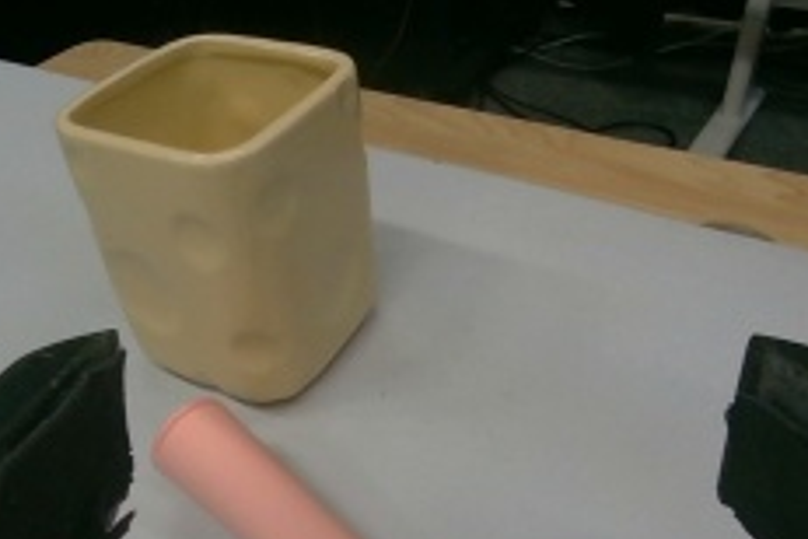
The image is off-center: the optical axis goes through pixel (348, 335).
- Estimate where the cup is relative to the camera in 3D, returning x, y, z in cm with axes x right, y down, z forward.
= (-3.6, -3.9, 22.6)
